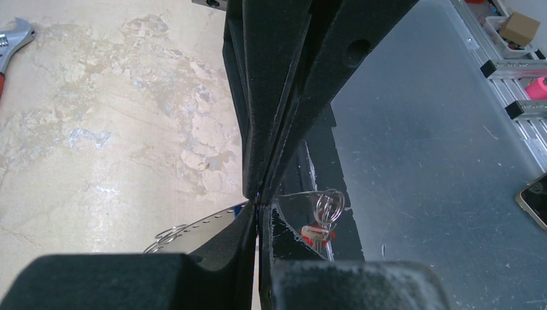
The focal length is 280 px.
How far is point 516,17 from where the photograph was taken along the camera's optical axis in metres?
1.993

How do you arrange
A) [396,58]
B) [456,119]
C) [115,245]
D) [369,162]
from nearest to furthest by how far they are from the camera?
[115,245], [369,162], [456,119], [396,58]

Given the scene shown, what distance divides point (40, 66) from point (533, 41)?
2828 mm

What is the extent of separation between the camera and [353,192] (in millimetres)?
430

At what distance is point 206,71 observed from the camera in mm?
503

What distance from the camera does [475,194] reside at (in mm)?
467

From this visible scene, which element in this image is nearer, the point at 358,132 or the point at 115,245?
the point at 115,245

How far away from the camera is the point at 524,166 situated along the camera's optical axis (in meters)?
0.514

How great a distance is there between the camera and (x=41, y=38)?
0.477m

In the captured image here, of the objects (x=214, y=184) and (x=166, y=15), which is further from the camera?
(x=166, y=15)

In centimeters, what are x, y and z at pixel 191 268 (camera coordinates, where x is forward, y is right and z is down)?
(3.8, -1.2, 1.5)

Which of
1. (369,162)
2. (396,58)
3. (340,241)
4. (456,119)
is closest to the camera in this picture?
(340,241)

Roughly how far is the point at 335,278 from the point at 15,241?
0.449 meters

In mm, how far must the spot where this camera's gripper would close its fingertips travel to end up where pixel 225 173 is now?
278

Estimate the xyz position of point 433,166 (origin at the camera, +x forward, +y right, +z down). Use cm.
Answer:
(47.9, 27.1, 1.9)

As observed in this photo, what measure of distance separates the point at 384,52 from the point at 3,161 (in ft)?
2.238

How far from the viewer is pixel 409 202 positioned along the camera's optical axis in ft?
1.439

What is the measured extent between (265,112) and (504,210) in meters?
0.539

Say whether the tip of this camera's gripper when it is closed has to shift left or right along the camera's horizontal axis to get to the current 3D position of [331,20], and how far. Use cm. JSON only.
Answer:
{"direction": "right", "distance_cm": 2.3}

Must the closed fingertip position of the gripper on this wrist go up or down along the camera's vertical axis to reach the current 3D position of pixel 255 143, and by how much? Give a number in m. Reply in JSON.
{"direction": "up", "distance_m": 0.030}

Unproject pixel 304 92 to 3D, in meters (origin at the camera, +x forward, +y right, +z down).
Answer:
(0.094, 0.009, -0.022)

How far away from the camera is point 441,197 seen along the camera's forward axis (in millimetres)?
453

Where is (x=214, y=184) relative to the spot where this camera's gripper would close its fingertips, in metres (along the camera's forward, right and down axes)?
(0.258, -0.084, 0.017)

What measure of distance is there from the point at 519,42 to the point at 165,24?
249.8cm

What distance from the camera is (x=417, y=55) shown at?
0.612m

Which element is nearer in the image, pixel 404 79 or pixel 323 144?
pixel 323 144

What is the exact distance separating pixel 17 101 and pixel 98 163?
0.169 metres
